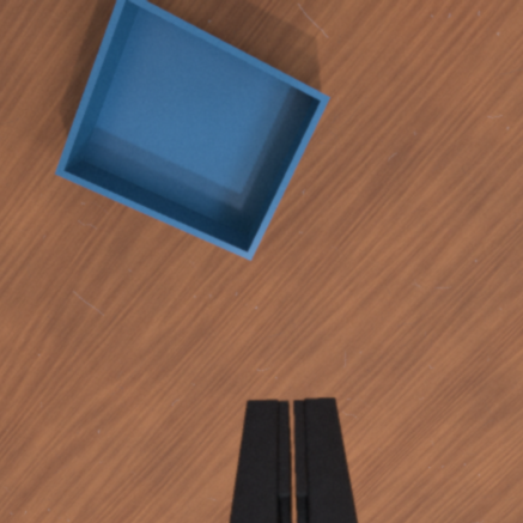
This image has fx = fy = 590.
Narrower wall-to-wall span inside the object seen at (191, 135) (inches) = 3
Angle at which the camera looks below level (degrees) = 72
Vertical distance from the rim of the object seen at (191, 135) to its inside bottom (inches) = 1
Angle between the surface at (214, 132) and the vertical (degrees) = 90
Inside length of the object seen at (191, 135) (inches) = 3
